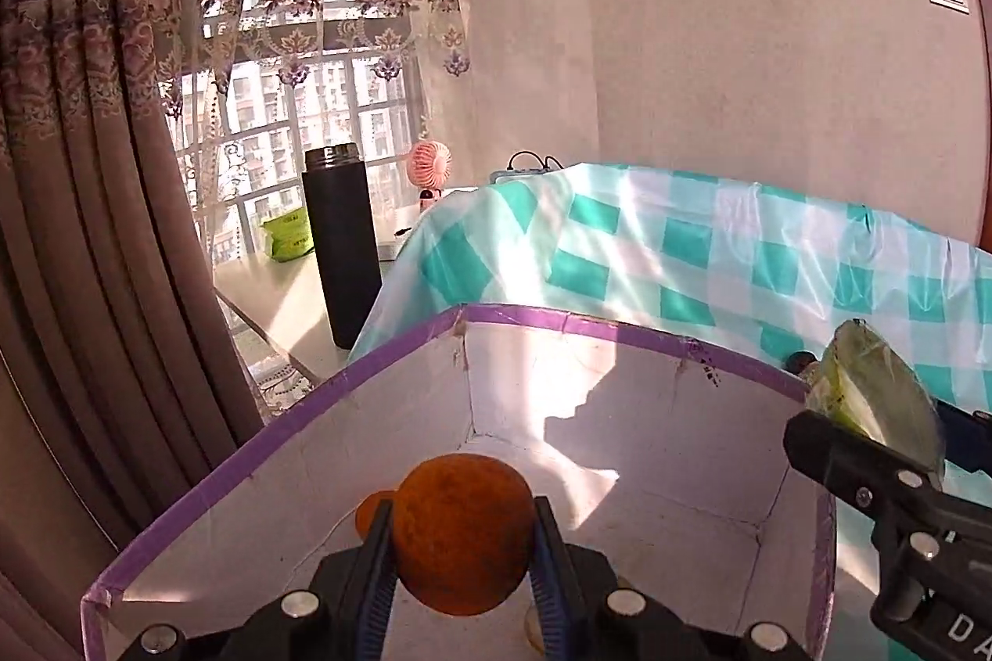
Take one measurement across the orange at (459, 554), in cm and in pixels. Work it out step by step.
Actual span ~ 3.8 cm
Endpoints: (454, 615), (469, 454)
Apparent span = sqrt((469 - 454)**2 + (615 - 454)**2) = 162 px
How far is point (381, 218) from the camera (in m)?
1.135
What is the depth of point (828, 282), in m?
0.439
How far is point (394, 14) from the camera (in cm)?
86.4
